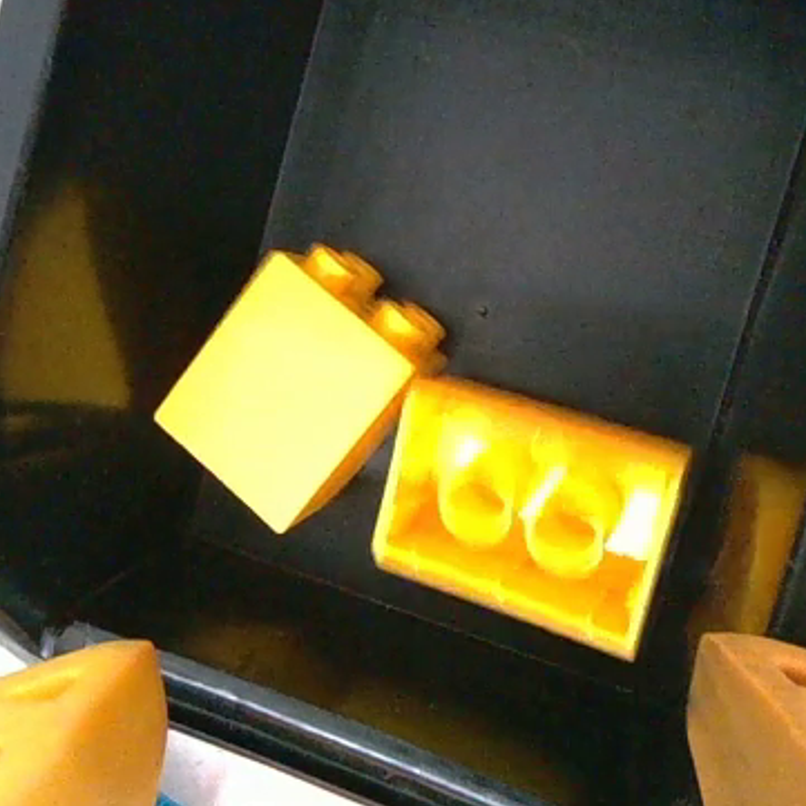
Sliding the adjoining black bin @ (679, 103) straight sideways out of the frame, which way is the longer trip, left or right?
Left

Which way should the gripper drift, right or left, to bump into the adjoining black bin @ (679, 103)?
Right

